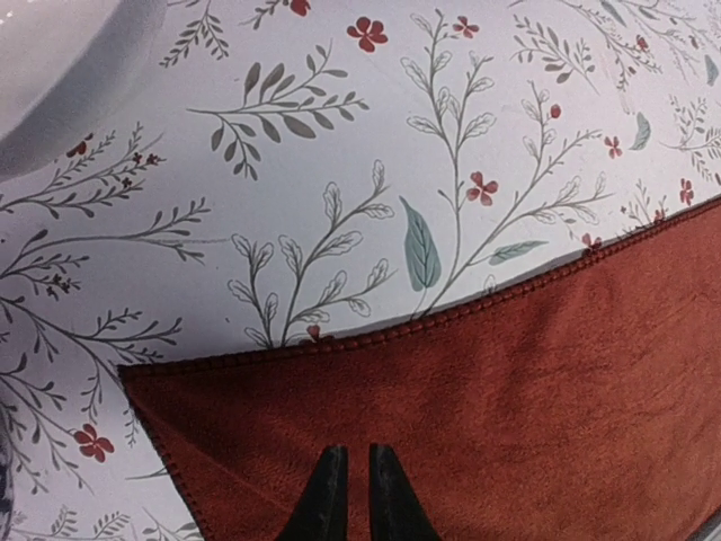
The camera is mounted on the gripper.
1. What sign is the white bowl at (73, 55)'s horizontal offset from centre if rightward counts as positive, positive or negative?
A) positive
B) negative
B)
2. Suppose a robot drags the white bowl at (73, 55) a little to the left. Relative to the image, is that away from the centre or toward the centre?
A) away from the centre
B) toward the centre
A)
